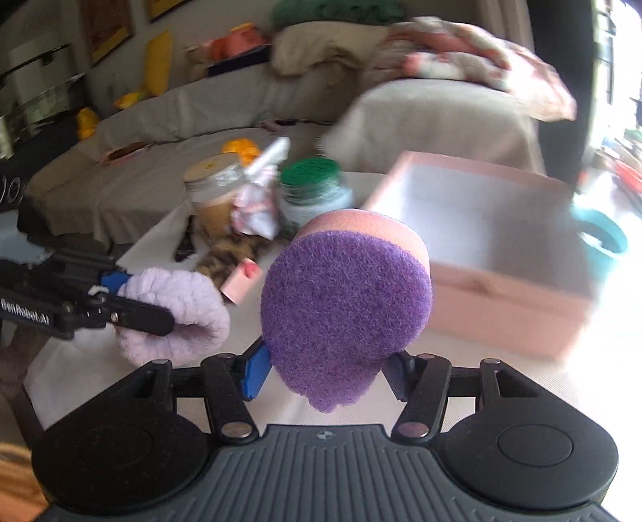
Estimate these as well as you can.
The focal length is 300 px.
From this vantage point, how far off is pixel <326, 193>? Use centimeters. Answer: 28.2 cm or so.
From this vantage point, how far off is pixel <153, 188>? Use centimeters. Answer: 82.5 cm or so.
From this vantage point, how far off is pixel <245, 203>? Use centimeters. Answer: 30.1 cm or so.
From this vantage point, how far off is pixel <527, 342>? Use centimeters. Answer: 18.5 cm or so.
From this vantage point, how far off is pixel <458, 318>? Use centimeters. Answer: 20.7 cm or so.
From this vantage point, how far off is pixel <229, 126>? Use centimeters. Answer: 115.7 cm or so.
